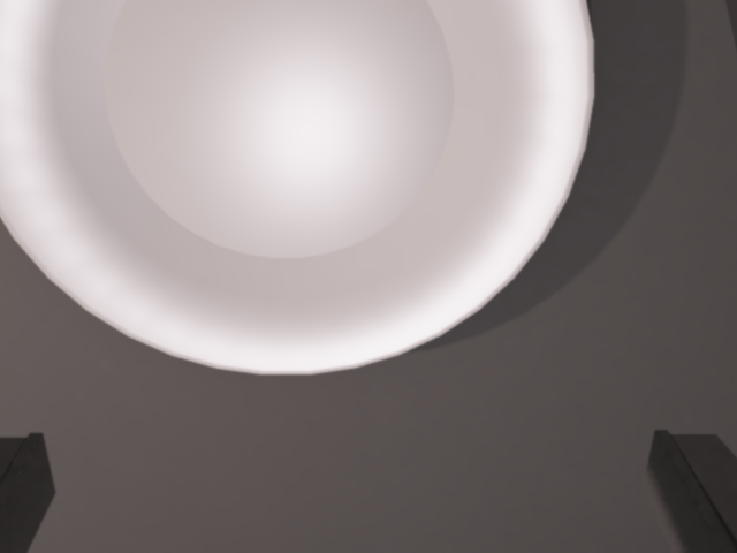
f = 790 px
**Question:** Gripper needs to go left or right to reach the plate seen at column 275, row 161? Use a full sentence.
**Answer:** Aligning the TCP with the plate seen at column 275, row 161 requires a shift to the left.

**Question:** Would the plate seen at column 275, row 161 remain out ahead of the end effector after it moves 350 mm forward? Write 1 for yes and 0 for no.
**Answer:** 0

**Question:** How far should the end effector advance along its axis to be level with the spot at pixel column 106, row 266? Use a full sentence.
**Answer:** The forward offset of the spot at pixel column 106, row 266 from the gripper's fingertips along the gripper's pointing direction is 24.2 cm.

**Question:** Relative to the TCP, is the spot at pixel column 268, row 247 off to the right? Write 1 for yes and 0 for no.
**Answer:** 0

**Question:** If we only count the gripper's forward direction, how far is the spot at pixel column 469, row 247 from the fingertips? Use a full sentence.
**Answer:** The along-axis distance from the fingertips to the spot at pixel column 469, row 247 works out to 24.7 cm.

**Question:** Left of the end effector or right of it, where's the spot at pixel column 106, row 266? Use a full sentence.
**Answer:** Relative to the end effector, the spot at pixel column 106, row 266 falls on the left.

